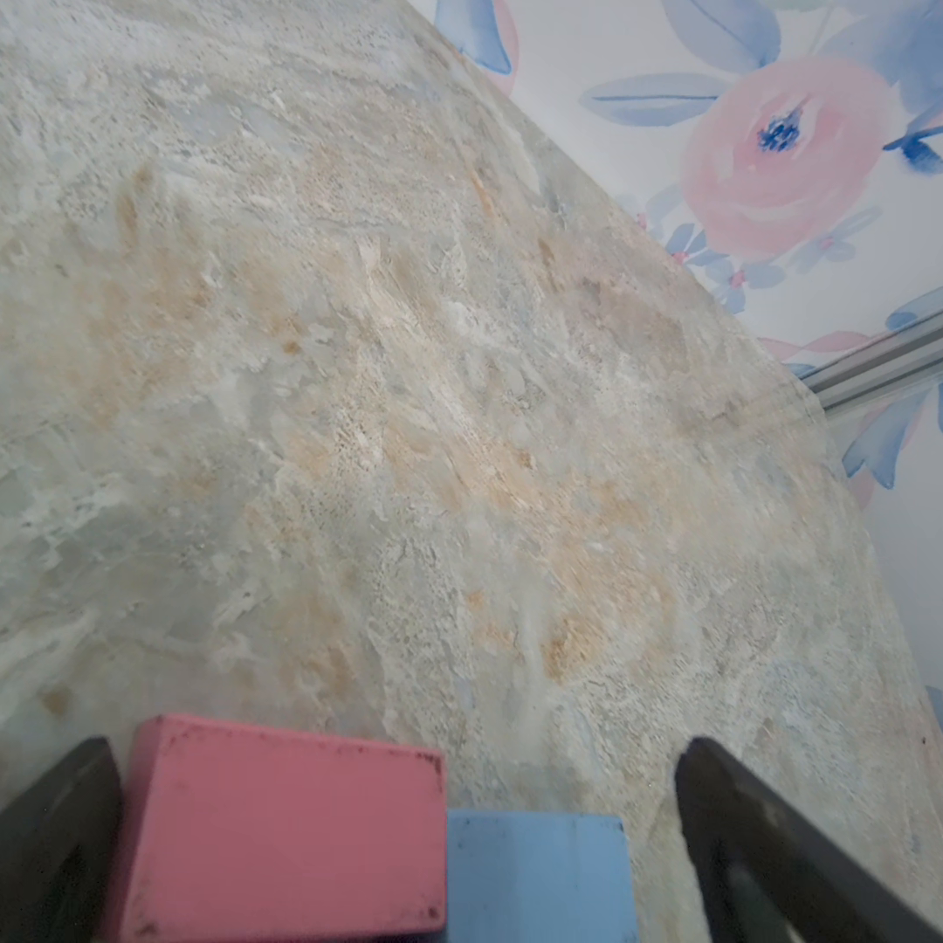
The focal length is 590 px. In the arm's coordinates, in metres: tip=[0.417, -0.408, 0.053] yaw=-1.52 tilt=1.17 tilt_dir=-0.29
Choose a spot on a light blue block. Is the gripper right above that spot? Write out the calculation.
Light blue block: pixel (537, 876)
Going straight down, the gripper lands at: (327, 770)
Offset right in the image ≈ 0.055 m
Offset up in the image ≈ -0.017 m
Image right, in the arm's axes = (cos(yaw), sin(yaw)) = (cos(-1.52), sin(-1.52)) = (0.051, -0.999)
Image up, in the arm's axes = (-sin(yaw), cos(yaw)) = (0.999, 0.051)
Move = offset right · image right + offset up · image up = 0.055 · (0.051, -0.999) + (-0.017) · (0.999, 0.051) = (-0.014, -0.056) m
New position = tip + move = (0.417, -0.408) + (-0.014, -0.056) = (0.403, -0.464) m
Length of the move = √((-0.014)² + (-0.056)²) = 0.058 m
Lined up (within 0.02 m)? 0.058 ≥ 0.02, so no
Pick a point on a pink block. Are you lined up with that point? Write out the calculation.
Pink block: pixel (285, 829)
Going straight down, the gripper lands at: (327, 770)
Offset right in the image ≈ -0.007 m
Offset up in the image ≈ -0.009 m
Image right, in the arm's axes = (cos(yaw), sin(yaw)) = (cos(-1.52), sin(-1.52)) = (0.051, -0.999)
Image up, in the arm's axes = (-sin(yaw), cos(yaw)) = (0.999, 0.051)
Move = offset right · image right + offset up · image up = -0.007 · (0.051, -0.999) + (-0.009) · (0.999, 0.051) = (-0.009, 0.007) m
New position = tip + move = (0.417, -0.408) + (-0.009, 0.007) = (0.408, -0.401) m
Length of the move = √((-0.009)² + 0.007²) = 0.011 m
Lined up (within 0.02 m)? 0.011 < 0.02, so yes
